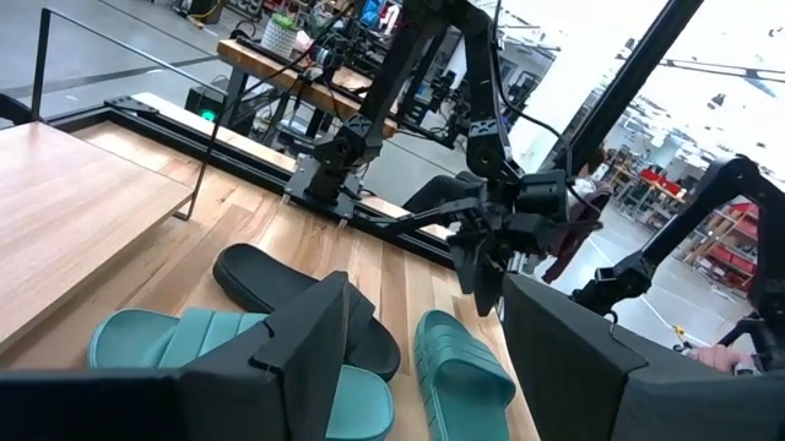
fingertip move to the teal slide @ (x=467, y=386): 7.4 cm to the right, 28.1 cm down and 27.4 cm forward
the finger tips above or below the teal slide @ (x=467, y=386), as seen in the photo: above
